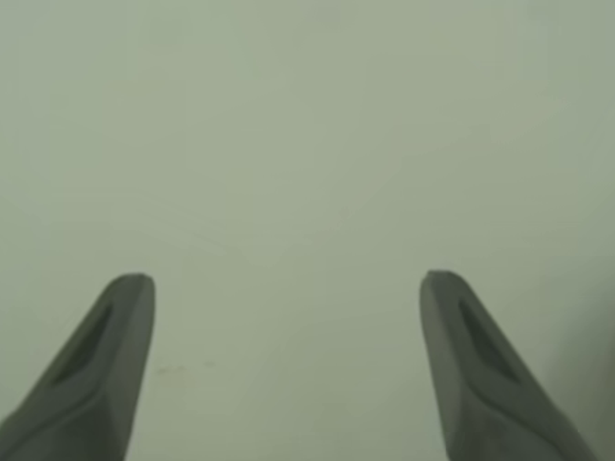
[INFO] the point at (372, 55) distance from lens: 47.3 centimeters
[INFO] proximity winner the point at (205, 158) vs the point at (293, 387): the point at (205, 158)
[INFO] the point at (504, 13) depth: 44.7 centimeters
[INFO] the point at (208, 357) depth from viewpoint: 62.0 centimeters
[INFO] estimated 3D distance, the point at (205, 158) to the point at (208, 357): 19.7 centimeters
